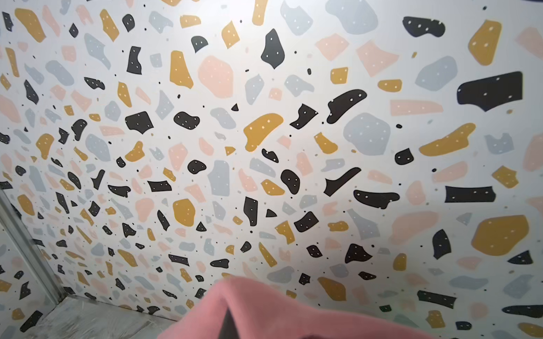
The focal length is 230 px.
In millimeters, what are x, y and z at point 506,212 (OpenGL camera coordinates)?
(294, -50, -331)

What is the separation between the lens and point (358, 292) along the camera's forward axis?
446 millimetres

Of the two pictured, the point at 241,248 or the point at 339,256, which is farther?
the point at 241,248

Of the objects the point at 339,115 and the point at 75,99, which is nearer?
the point at 339,115

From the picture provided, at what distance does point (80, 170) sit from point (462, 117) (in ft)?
2.205

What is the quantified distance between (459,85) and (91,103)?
21.93 inches

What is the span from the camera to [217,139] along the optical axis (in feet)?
1.254

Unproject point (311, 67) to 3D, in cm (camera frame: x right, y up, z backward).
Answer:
(5.0, 12.4, -31.1)

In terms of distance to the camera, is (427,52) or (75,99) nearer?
(427,52)

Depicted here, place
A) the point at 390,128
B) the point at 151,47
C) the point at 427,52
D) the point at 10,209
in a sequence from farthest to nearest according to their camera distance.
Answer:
the point at 10,209 > the point at 151,47 > the point at 390,128 > the point at 427,52

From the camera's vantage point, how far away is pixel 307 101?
330mm

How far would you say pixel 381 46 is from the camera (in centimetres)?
28.7

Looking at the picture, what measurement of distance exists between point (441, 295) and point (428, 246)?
9.3cm

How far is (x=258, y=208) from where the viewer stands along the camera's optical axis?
1.379 feet

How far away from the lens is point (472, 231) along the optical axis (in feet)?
1.151

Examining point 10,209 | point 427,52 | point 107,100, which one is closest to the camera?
point 427,52

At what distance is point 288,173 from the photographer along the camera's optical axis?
38.0cm

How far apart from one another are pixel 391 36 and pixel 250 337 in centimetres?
31.6

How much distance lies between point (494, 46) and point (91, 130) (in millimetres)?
605

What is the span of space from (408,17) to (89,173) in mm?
609

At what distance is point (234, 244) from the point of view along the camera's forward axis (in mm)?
471

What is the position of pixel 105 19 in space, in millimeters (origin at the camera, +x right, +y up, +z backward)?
(-258, 217, -334)

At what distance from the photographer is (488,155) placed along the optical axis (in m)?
0.308
